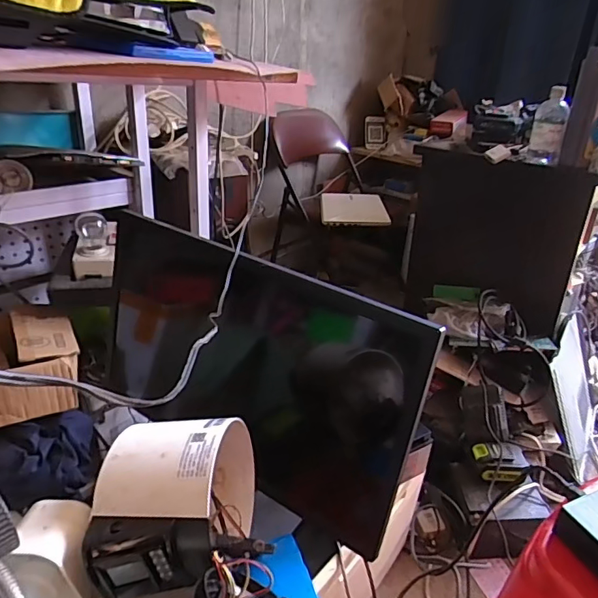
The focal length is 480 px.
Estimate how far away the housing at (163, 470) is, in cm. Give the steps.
Edge pixels: (96, 480), (255, 479)
Real size ≈ 15.4 cm
Apparent size = √((255 - 96)² + (480 - 479)²) = 159 px
Depth = focal length · real size / apparent size = 480 · 15.4 / 159 = 46.5 cm
